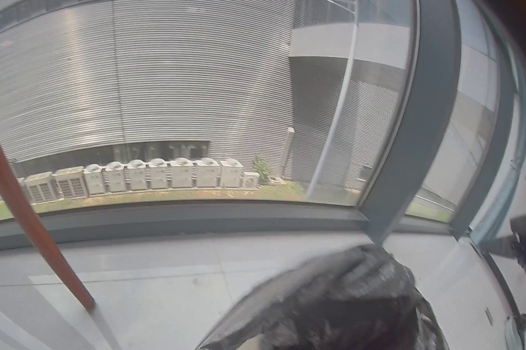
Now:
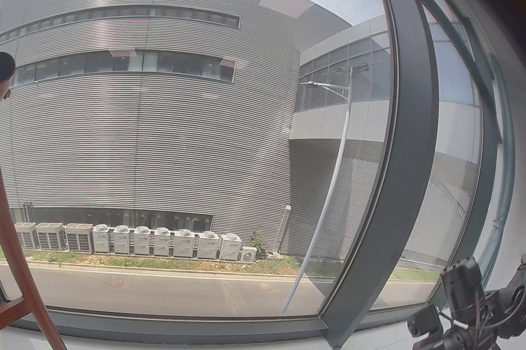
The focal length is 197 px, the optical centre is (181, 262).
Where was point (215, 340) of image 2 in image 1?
[248, 226]
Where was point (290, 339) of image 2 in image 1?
[328, 229]
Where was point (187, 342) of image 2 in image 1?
[212, 231]
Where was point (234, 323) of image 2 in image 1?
[267, 206]
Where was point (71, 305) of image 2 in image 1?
[60, 205]
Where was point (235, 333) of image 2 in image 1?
[270, 216]
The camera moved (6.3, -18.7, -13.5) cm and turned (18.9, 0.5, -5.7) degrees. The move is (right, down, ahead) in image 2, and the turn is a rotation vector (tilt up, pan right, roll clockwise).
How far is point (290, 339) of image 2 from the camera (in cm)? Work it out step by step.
Match in image 1: (328, 229)
Lens distortion: too large to triangulate
Estimated depth ≈ 72.9 cm
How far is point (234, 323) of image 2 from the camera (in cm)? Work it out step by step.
Match in image 1: (267, 206)
Lens distortion: too large to triangulate
Estimated depth ≈ 73.0 cm
